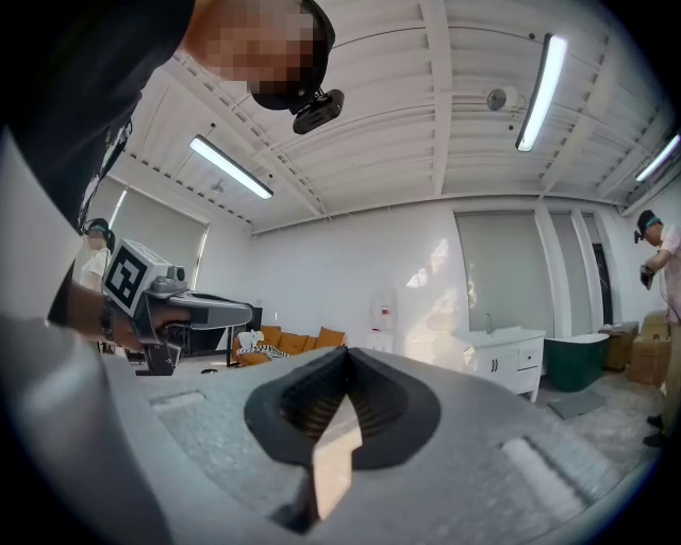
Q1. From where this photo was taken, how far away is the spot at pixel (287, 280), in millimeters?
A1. ~2961 mm

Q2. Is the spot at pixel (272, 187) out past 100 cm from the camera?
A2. yep

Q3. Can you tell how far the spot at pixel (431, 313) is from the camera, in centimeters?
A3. ~194.1 cm

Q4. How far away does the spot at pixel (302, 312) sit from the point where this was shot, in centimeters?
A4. ~267.7 cm

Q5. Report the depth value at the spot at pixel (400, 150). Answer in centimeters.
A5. ~162.5 cm

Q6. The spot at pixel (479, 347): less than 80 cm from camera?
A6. nope

